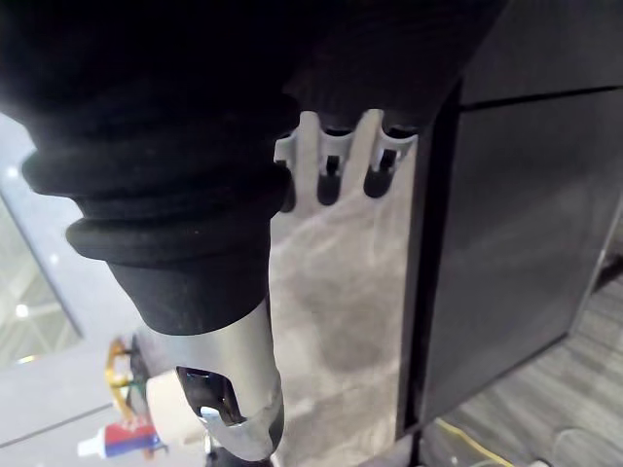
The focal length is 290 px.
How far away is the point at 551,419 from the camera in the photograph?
2.650 feet

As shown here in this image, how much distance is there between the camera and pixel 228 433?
7.8cm

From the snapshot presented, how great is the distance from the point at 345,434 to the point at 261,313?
0.314m

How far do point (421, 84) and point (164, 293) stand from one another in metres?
0.079

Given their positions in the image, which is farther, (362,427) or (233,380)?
(362,427)

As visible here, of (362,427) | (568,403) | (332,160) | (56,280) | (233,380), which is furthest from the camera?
(568,403)

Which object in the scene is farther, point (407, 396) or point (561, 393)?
point (561, 393)

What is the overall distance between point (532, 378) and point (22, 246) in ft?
4.088

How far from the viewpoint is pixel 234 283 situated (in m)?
0.064

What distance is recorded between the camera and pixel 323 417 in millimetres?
293

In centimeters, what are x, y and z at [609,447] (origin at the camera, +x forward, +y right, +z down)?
(68.2, 73.7, 48.7)

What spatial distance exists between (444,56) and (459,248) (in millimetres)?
269

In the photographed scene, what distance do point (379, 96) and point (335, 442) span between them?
346 mm

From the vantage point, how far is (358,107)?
8.2cm

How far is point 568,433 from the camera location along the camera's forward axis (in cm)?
77.0

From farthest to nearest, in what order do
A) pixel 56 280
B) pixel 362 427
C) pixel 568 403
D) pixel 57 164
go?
pixel 568 403 → pixel 56 280 → pixel 362 427 → pixel 57 164

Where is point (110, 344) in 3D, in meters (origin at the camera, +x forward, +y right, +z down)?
(0.651, -0.432, 0.220)

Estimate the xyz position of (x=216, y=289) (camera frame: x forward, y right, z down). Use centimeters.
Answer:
(6.2, -1.9, 0.9)

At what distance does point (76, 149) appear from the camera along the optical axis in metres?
0.045

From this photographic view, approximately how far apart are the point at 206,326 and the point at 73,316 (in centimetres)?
71.5

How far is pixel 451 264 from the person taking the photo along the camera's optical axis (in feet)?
0.988

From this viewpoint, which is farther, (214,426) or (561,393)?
(561,393)

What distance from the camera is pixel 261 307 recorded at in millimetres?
73
